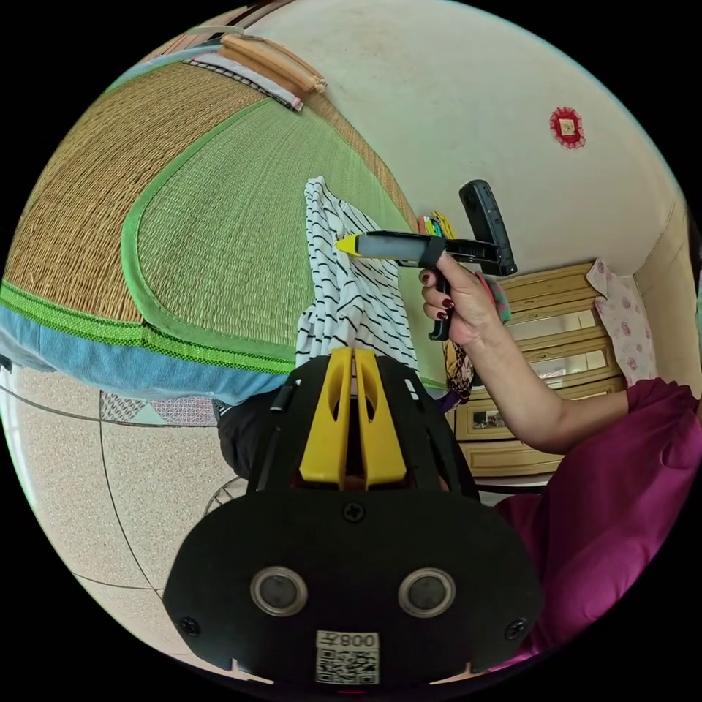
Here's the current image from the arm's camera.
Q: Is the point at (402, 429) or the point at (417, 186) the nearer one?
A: The point at (402, 429).
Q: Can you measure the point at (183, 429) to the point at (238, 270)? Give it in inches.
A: 22.0in.
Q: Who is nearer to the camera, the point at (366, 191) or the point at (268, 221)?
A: The point at (268, 221).
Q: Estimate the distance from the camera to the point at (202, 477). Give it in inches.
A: 17.8in.
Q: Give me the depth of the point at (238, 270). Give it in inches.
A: 6.2in.
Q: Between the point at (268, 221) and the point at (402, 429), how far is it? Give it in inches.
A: 9.5in.
